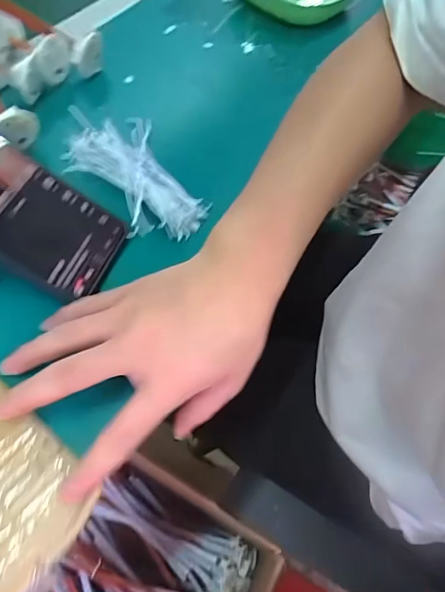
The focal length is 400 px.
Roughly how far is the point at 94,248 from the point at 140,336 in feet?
0.32

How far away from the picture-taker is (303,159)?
0.946ft

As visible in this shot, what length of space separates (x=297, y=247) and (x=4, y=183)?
19.6 centimetres

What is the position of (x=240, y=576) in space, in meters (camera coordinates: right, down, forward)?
(0.030, 0.486, 0.667)

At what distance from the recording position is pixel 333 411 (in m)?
0.40

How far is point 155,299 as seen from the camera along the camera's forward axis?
0.792 feet

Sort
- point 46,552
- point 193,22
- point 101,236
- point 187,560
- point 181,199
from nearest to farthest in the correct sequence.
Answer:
point 46,552 → point 101,236 → point 181,199 → point 193,22 → point 187,560

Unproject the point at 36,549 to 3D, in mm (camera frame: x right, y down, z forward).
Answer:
(-97, 132, 204)

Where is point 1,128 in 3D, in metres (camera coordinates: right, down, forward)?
(-0.171, -0.129, 0.324)

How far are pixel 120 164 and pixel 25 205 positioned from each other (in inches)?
3.72

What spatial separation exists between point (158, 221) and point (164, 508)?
2.171ft

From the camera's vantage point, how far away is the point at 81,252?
0.29m

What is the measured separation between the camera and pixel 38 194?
0.926 ft

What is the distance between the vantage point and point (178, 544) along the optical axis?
671 millimetres

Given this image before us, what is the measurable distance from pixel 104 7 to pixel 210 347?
1.564 ft

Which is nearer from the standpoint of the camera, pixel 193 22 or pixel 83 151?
pixel 83 151

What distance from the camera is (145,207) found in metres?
0.32

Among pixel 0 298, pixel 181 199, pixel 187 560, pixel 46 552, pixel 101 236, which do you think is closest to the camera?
pixel 46 552

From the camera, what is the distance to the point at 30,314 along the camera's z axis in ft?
0.89

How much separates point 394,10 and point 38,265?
294 mm

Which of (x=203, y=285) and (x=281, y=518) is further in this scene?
(x=281, y=518)

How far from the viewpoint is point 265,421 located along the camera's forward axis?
1.873ft

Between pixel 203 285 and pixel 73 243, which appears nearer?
pixel 203 285
